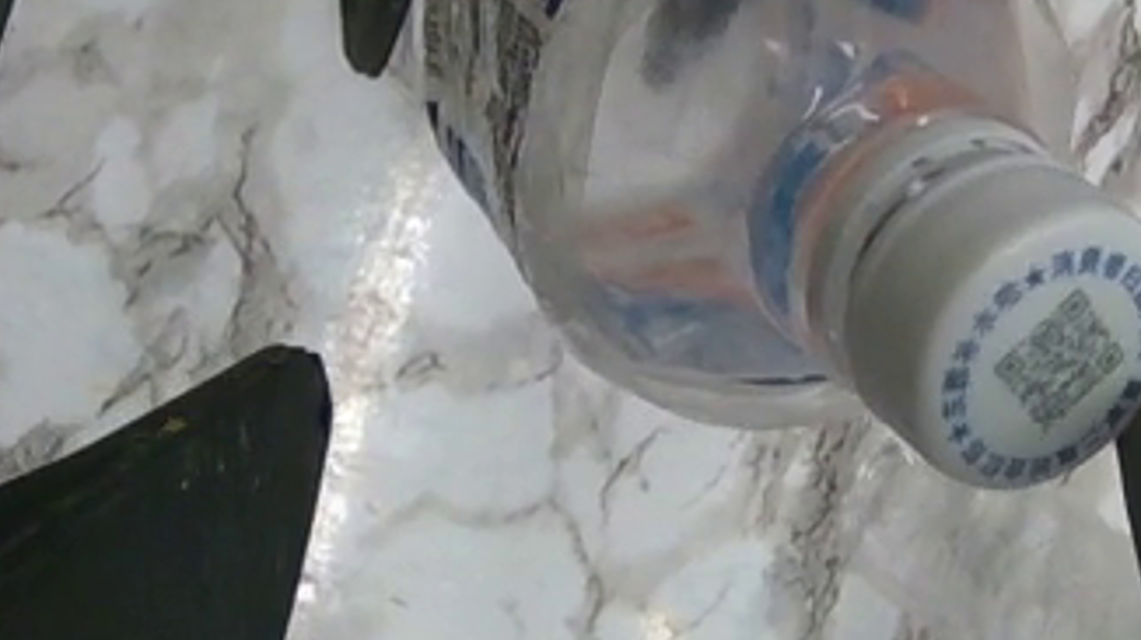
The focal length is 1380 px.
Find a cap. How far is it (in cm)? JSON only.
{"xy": [1006, 326], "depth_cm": 12.0}
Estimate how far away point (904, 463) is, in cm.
44.6
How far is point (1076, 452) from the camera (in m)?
0.131
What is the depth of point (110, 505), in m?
0.101
